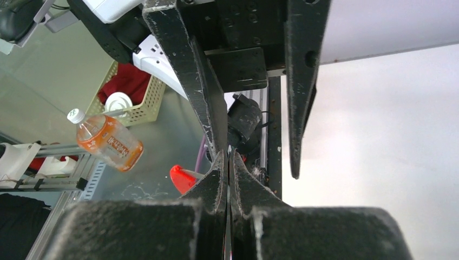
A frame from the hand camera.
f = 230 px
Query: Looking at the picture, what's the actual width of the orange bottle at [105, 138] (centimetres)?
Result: Around 9.5 cm, I'd say.
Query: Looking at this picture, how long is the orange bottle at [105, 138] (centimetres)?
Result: It's about 19.4 cm long.
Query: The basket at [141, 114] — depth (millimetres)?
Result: 681 mm or so.
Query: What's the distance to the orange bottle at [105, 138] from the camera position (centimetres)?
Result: It's 53.6 cm away.
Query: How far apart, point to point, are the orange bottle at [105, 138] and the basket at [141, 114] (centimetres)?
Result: 16.1 cm or so.
